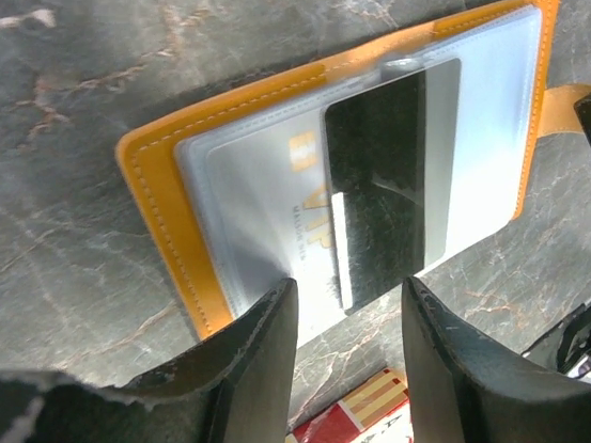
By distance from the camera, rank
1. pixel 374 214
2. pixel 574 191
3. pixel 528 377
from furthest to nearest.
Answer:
pixel 574 191
pixel 374 214
pixel 528 377

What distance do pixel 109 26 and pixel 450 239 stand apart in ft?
0.474

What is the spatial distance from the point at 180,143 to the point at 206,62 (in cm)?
2.1

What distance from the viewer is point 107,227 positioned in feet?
0.405

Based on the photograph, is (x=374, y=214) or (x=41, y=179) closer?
(x=41, y=179)

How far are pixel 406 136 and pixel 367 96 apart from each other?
0.022m

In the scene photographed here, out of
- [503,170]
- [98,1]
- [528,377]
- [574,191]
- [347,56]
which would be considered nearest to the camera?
[528,377]

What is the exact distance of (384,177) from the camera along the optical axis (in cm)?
15.3

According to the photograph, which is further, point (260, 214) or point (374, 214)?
point (374, 214)

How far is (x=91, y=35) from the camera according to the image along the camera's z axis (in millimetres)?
102

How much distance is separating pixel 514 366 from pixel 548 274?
0.260 meters

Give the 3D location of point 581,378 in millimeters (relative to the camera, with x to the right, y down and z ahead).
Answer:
(266, 147, 396)

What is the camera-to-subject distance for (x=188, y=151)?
118 mm

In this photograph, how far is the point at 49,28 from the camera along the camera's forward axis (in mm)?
98

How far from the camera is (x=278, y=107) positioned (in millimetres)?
124

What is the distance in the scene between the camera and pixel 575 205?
0.879 feet

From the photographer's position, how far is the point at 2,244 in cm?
11.3

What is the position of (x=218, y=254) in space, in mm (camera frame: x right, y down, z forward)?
(-21, 10, 136)

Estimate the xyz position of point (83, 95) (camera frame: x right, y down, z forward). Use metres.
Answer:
(-0.045, -0.027, 0.107)

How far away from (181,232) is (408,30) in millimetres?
91

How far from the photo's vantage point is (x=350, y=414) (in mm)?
215

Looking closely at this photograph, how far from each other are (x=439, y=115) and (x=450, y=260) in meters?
0.090

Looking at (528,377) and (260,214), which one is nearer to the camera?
(528,377)
